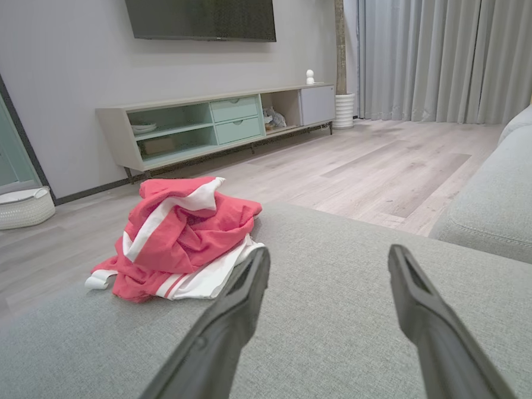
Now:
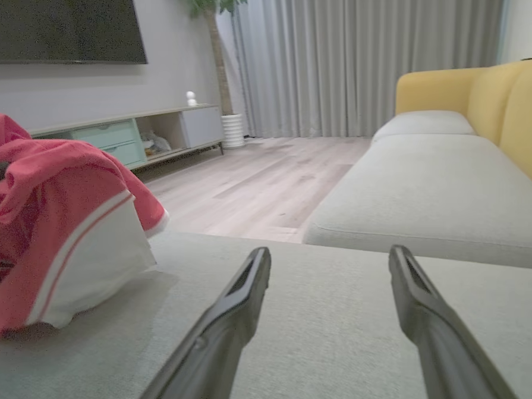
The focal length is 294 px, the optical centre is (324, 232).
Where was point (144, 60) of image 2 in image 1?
[273, 38]
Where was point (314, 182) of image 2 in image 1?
[426, 170]
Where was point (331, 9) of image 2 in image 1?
out of view
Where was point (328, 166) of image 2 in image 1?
[442, 155]
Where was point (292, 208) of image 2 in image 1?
[400, 196]
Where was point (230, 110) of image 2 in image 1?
[344, 90]
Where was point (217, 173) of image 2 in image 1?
[325, 152]
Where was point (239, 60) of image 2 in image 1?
[359, 38]
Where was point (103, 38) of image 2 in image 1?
[242, 17]
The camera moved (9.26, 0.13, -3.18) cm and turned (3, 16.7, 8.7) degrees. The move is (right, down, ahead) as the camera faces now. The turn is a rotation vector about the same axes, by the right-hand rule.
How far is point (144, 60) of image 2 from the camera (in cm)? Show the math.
Same point in image 1: (273, 38)
Lens distortion: small
With the camera's turn undone = (273, 38) rotated by (-3, -16.7, -8.7) degrees = (149, 56)
Disparity in x = 149 − 144 = 5 px, too small to triangulate
Depth by eye ≈ 240.7 cm
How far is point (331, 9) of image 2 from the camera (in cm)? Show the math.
Same point in image 1: out of view, so can't triangulate
Depth by eye ≈ 317.3 cm
